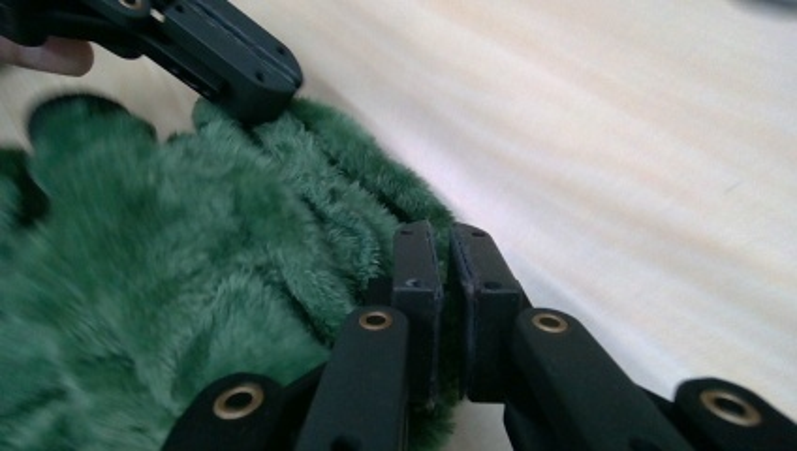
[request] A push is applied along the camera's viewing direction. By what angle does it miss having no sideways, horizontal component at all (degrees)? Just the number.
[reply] 30
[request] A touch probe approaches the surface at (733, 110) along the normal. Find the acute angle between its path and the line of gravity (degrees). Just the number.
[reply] 0
